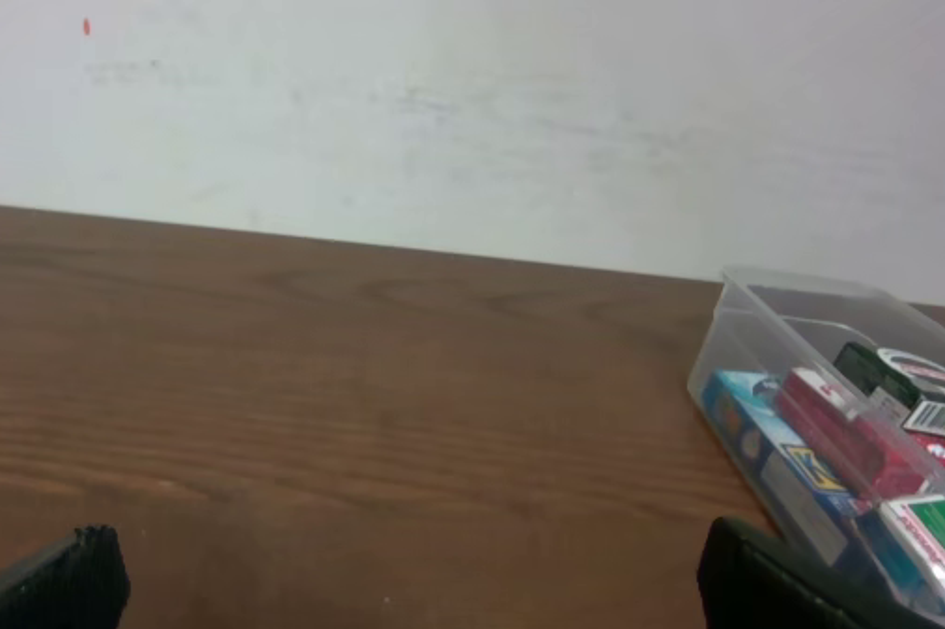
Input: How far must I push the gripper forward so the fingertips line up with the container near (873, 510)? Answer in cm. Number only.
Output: 15.5
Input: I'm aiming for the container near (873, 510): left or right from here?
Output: right
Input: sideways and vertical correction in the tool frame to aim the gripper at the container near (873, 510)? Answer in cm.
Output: right by 23.1, down by 13.2
